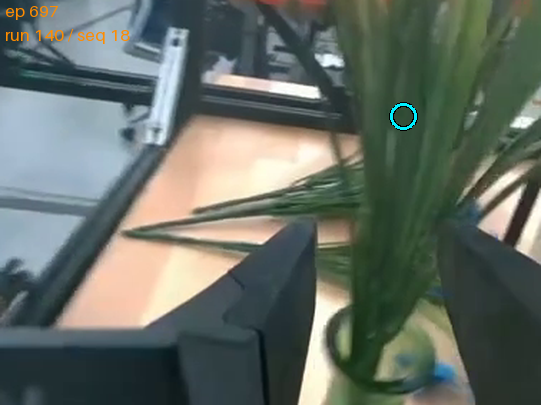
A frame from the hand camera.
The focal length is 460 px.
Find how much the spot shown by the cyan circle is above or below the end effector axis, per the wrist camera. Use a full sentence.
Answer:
The TCP, moving up or down in the tool frame to center on the spot shown by the cyan circle, needs to go 29 millimeters up.
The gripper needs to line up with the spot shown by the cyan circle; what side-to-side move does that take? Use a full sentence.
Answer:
Measured left/right from the fingertips, the spot shown by the cyan circle sits 4 millimeters right.
